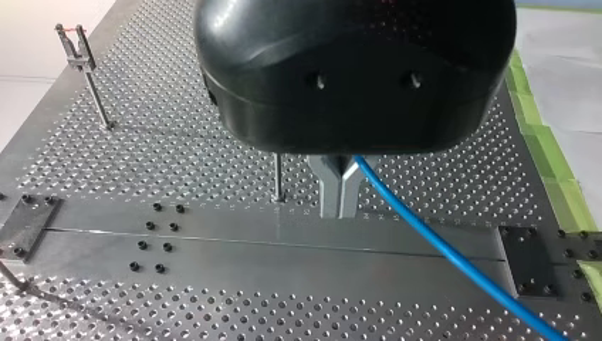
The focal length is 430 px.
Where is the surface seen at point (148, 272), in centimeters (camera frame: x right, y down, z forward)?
(-18.4, 10.9, 51.1)

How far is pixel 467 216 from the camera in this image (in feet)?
1.901

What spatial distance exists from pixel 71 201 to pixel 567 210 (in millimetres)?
668

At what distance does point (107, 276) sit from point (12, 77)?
5.873 ft

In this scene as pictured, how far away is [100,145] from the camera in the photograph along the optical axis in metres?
0.652

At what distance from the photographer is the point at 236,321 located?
0.472 m

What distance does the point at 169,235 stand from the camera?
547 mm

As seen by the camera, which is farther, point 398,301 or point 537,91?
point 537,91

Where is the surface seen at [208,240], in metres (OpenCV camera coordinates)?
(-0.121, 0.076, 0.542)

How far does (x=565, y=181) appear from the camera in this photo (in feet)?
2.059

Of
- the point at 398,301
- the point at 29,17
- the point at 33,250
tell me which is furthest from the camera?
the point at 29,17

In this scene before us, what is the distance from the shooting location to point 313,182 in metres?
0.613

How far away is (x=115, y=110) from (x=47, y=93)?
0.132 metres

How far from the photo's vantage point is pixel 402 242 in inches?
21.58

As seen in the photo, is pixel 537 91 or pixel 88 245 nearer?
pixel 88 245

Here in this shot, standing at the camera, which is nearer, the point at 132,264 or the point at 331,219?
the point at 132,264

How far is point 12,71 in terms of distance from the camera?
1840 mm

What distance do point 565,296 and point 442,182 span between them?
20.5 cm

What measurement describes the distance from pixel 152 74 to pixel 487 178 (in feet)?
1.932

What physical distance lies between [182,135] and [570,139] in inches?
24.12

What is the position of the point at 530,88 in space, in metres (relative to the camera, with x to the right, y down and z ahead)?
(0.407, -0.165, 0.783)

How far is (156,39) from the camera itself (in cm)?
85.9

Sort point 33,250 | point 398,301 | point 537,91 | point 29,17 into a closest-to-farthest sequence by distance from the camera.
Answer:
point 398,301, point 33,250, point 537,91, point 29,17
